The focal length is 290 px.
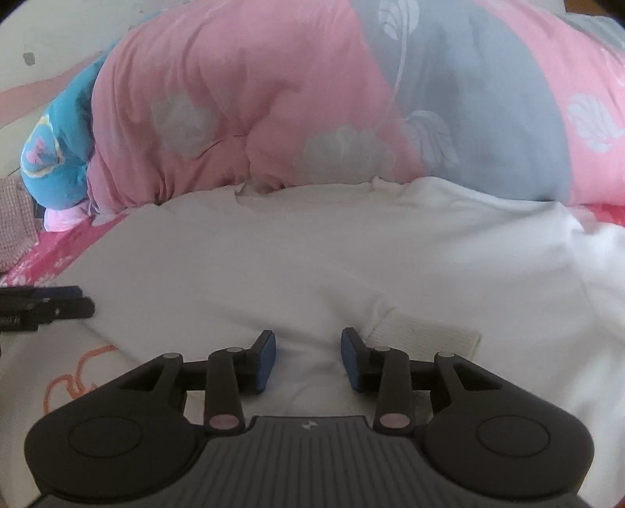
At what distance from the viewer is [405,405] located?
65 millimetres

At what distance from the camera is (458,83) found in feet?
0.546

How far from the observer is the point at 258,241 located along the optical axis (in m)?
0.244

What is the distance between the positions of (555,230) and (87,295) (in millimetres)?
410

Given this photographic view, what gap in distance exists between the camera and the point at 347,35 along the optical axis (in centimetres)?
17.4

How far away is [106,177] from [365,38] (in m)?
0.417

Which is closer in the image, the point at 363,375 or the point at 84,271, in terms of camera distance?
the point at 363,375

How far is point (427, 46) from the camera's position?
0.522 ft

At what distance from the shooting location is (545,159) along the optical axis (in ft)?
0.564

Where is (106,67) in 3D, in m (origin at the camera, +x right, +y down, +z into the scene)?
(-0.260, -0.254, 0.235)

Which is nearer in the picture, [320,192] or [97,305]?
[97,305]

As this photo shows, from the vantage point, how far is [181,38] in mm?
206

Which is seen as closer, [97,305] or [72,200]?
[97,305]

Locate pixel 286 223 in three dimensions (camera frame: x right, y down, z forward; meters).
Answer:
(-0.022, -0.040, 0.261)

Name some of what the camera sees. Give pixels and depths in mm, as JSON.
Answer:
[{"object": "ribbed cuff", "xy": [425, 332], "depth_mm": 124}]

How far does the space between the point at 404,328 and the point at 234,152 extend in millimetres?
291

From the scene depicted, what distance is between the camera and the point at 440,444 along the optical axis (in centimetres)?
4.8
